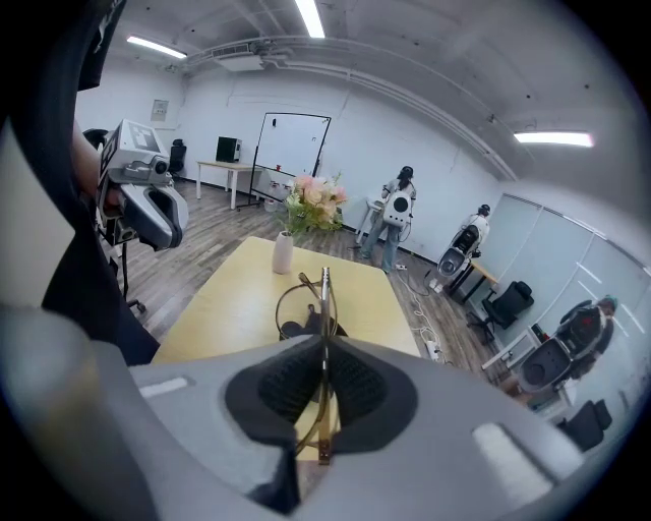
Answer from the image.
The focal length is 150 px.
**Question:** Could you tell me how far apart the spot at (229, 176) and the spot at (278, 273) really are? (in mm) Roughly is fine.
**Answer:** 3824

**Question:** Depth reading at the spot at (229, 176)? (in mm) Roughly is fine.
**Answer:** 2979

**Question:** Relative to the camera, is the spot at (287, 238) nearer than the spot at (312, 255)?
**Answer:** yes

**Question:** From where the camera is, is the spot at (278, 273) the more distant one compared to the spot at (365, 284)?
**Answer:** no

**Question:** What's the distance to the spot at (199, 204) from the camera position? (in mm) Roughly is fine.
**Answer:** 2293

